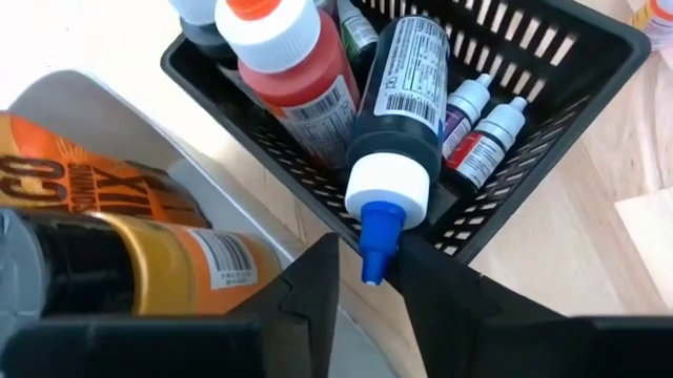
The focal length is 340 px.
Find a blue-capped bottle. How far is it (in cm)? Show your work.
Pixel: (398, 129)
Opposite edges: (350, 145), (440, 154)
Size in the image = √((440 − 350)² + (154 − 145)²) = 90 px
Real size ≈ 3.1 cm
Distance = focal length × real size ÷ size in the image = 340 × 3.1 ÷ 90 = 11.7 cm
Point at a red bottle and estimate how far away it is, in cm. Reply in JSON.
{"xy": [279, 33], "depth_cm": 9.4}
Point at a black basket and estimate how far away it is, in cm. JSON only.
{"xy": [562, 56], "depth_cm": 13.0}
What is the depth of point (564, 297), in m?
0.144
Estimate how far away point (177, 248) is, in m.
0.106
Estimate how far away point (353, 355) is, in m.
0.156
